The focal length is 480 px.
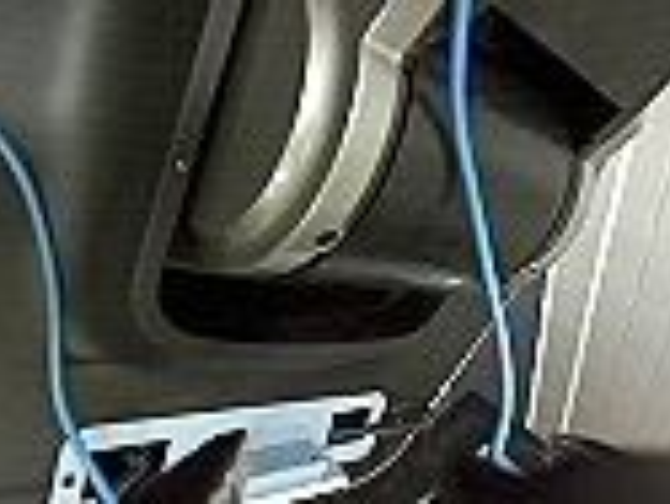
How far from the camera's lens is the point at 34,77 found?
15.7 centimetres

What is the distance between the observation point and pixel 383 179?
0.486ft

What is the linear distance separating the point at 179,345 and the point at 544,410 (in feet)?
4.997

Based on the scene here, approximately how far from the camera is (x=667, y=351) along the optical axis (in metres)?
1.130

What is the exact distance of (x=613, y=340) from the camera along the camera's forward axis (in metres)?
1.214

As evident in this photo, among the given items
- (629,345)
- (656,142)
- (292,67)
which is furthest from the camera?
(629,345)

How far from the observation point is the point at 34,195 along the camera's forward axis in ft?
0.533

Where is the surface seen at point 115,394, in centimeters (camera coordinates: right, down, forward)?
(-9.9, 6.4, 20.9)

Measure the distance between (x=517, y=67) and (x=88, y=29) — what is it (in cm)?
16.9

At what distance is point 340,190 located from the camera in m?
0.143

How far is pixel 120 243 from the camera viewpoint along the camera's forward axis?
177 mm

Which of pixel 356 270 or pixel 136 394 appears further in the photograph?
pixel 136 394

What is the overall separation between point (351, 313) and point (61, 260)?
167 millimetres

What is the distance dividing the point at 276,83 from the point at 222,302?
0.121 metres

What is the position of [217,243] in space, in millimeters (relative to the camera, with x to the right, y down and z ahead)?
(-41, -3, 166)

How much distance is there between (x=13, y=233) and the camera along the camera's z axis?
165 millimetres

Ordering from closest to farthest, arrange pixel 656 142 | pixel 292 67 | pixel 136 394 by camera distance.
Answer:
pixel 292 67, pixel 136 394, pixel 656 142

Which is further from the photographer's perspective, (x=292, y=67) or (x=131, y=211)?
(x=131, y=211)

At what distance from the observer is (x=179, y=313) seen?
8.01 inches

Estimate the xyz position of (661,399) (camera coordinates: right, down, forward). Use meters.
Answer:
(0.784, 0.356, 1.192)

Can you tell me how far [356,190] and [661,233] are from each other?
1107 mm

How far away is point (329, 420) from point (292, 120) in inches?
8.69

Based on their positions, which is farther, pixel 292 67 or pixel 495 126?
pixel 495 126
